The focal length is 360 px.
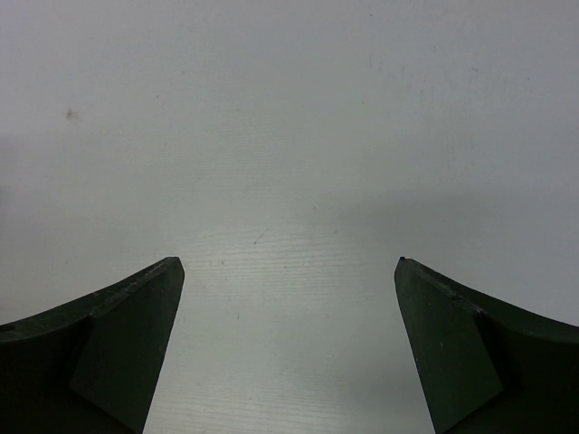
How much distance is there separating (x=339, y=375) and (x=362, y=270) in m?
0.088

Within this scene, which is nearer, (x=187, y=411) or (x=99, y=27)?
(x=187, y=411)

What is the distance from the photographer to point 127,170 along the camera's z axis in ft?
1.229

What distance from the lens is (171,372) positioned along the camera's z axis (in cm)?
31.6

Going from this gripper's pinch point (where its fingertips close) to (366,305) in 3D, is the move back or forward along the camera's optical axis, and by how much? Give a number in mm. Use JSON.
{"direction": "forward", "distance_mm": 152}

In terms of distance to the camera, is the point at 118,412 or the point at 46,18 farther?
the point at 46,18

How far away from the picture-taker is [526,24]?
0.333 m

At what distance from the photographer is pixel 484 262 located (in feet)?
0.957

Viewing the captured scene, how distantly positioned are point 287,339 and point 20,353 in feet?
0.858

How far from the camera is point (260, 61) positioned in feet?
1.236

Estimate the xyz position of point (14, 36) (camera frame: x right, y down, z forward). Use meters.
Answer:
(-0.347, -0.229, 0.451)

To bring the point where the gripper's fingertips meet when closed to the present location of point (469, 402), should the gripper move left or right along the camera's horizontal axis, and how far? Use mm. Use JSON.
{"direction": "right", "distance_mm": 45}

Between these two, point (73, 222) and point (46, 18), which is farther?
point (46, 18)

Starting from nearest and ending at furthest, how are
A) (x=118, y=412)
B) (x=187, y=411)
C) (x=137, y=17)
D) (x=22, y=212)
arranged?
(x=118, y=412), (x=187, y=411), (x=22, y=212), (x=137, y=17)

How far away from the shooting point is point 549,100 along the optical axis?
0.313 metres

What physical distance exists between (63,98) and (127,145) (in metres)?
0.113

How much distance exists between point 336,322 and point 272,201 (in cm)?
12.3

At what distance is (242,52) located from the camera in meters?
0.383

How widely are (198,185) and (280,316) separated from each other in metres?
0.151

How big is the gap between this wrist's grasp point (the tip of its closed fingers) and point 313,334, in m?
0.175

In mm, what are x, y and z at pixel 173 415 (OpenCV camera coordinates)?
(-98, 174, 307)

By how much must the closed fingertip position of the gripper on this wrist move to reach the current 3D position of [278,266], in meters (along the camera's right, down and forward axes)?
(-0.007, 0.025, 0.173)

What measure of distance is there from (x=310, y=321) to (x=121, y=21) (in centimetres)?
41.1

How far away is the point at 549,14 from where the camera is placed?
0.332 meters

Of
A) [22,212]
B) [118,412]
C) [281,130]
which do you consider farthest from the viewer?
[22,212]

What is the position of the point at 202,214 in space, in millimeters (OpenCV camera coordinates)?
(-82, -1, 347)

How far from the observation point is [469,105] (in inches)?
12.79
